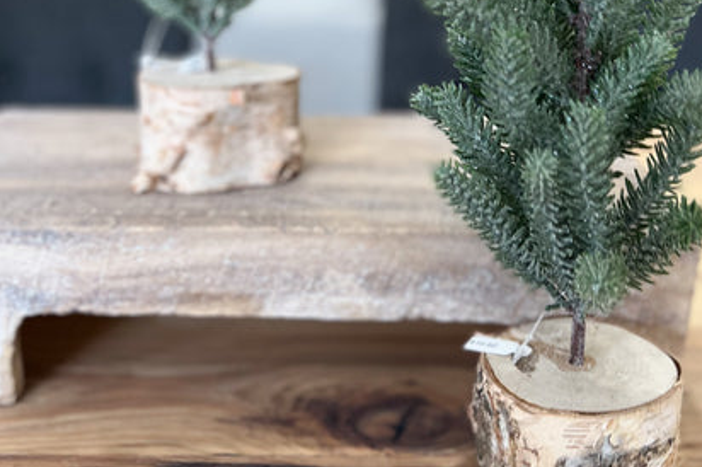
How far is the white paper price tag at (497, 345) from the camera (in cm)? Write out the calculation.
Edges: (464, 343), (531, 352)
True span ≈ 3.8 cm
Span in the image = sqrt((531 - 464)^2 + (352 - 343)^2) = 68 px
Focal length ≈ 970 px
Distance = focal length * true span / span in the image = 970 * 3.8 / 68 = 54.2 cm
